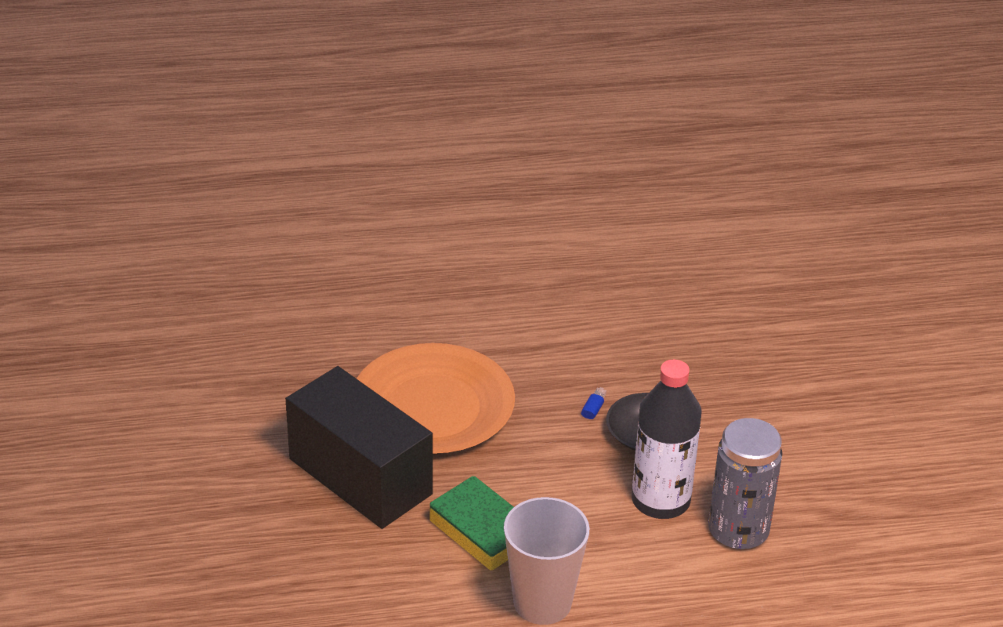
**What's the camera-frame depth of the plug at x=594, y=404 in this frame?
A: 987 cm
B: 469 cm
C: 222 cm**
C

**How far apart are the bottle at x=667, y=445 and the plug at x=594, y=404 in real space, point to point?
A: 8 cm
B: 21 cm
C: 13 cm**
B

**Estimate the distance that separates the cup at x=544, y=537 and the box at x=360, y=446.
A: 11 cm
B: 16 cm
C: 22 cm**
C

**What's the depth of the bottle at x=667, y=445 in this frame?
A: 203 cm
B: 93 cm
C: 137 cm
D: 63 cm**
A

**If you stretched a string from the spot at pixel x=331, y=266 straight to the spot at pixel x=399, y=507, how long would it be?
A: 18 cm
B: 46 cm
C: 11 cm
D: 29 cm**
B

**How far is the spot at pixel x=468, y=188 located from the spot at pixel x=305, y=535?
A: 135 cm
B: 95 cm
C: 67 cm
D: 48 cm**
C

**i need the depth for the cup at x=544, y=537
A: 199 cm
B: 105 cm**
A

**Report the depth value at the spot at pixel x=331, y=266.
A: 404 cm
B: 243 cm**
B

